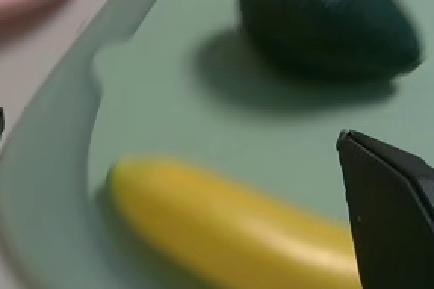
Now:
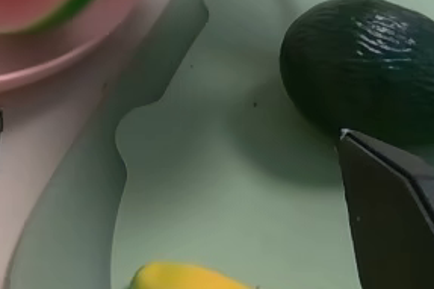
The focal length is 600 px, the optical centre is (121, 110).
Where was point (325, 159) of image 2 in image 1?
[275, 96]
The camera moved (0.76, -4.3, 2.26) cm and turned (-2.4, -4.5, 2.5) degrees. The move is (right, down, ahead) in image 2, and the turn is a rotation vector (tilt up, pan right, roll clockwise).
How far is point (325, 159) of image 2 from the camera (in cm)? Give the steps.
Match in image 1: (275, 96)
Lens distortion: small
Without the rotation = (275, 96) rotated by (2.4, 4.5, -2.5) degrees = (325, 62)
Shift in y = 62 - 159 = -97 px
Pixels from centre = 62 - 110 = -48 px
Depth = (focal length × move down - pixels from centre × move ahead) / shift = (600 × (-4.3) - (-48) × 2.26) / (-97) = (-2580 - (-108.48)) / (-97) = -2471.52 / (-97) = 25.5 cm
